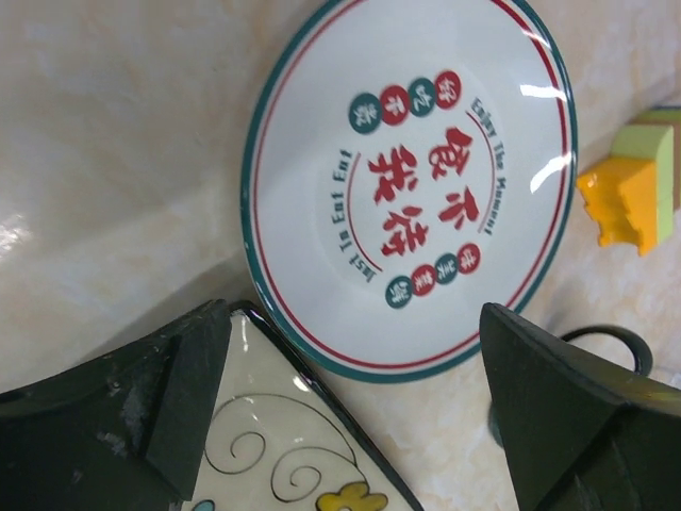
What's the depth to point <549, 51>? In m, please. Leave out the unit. 0.244
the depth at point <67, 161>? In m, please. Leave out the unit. 0.168
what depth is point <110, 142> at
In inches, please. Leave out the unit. 6.8
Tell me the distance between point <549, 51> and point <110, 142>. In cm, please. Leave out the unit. 22.2
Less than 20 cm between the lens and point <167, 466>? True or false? true
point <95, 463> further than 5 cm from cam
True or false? true
